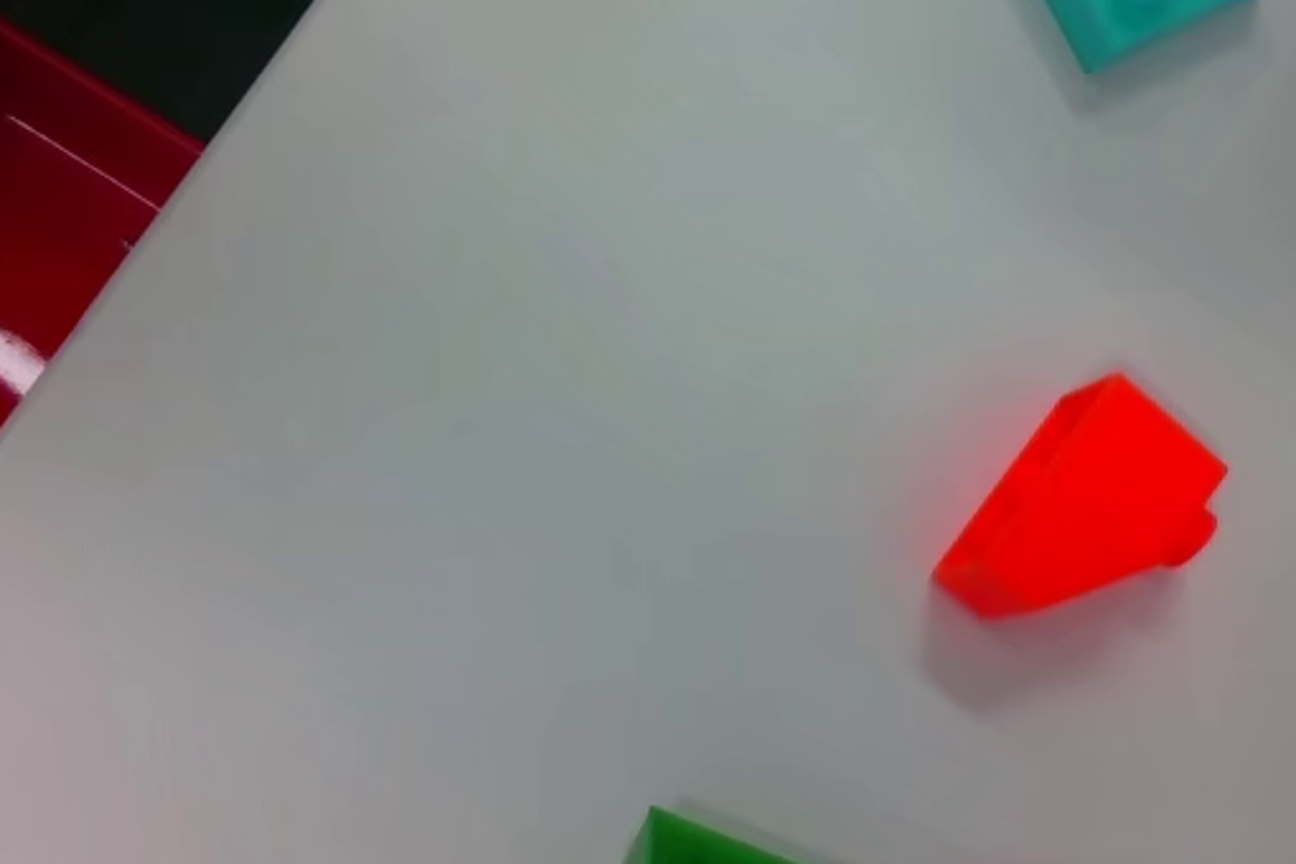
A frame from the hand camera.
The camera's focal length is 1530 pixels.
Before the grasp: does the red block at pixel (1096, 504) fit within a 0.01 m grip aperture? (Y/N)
N.

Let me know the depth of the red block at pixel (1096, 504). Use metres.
0.188 m.

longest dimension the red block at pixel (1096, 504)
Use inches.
1.2 in.

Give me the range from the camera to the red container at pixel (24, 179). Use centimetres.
67.1 cm.

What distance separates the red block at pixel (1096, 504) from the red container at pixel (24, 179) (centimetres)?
60.0 cm.

